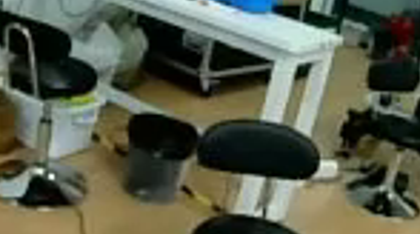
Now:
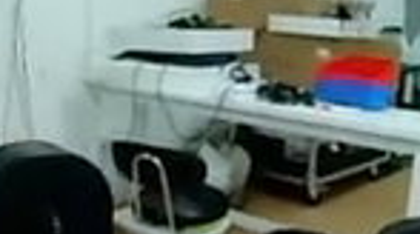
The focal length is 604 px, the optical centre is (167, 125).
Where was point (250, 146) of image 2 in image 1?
[149, 31]
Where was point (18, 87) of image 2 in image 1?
out of view
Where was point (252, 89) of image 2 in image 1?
out of view
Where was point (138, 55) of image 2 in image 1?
out of view
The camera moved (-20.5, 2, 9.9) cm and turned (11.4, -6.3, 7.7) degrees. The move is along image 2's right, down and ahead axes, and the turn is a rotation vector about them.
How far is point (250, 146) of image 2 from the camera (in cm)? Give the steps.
Match in image 1: (149, 31)
Lens distortion: small
With the camera's turn undone = (149, 31) rotated by (-11.4, 6.3, -7.7) degrees = (211, 150)
Shift in x = 211 − 250 = -39 px
Pixels from centre = 211 − 167 = 44 px
Depth = (focal length × move right − pixels from centre × move ahead) ÷ shift = (604 × (-20.5) − 44 × 9.9) ÷ (-39) = (-12382 − 435.6) ÷ (-39) = -12817.6 ÷ (-39) = 328.7 cm
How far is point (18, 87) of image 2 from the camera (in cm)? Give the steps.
Match in image 1: out of view, so can't triangulate
Depth ≈ 253.8 cm
